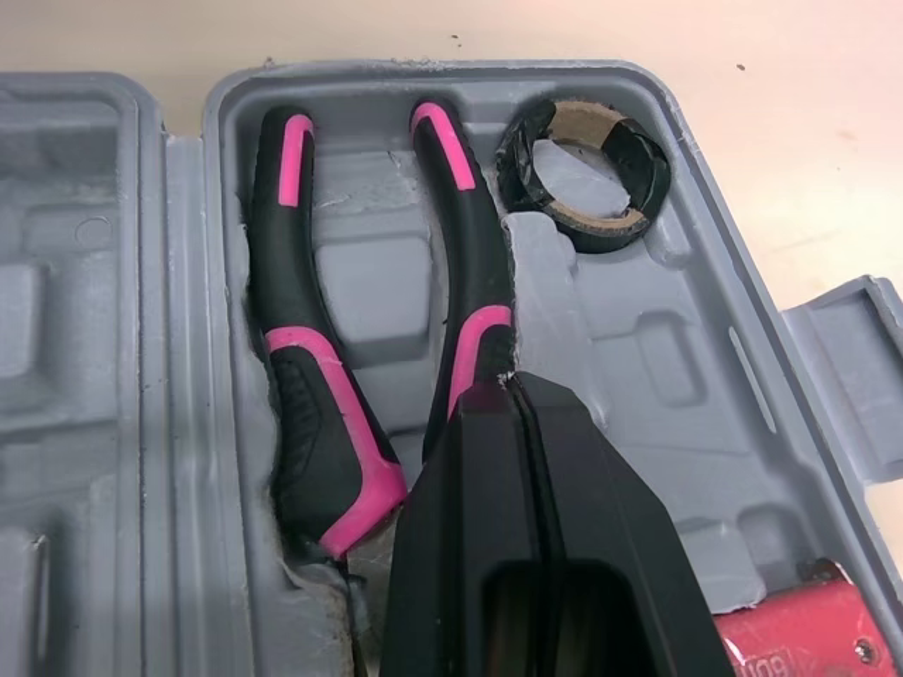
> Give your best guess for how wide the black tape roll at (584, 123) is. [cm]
4.4
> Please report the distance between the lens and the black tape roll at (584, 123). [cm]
15.1
